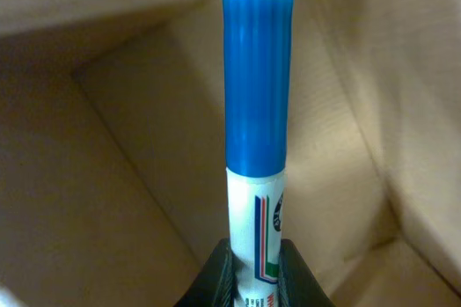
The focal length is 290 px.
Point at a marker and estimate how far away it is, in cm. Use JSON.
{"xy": [258, 11], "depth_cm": 5.8}
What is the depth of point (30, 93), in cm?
11.8
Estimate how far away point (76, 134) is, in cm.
13.5
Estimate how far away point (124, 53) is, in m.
0.15
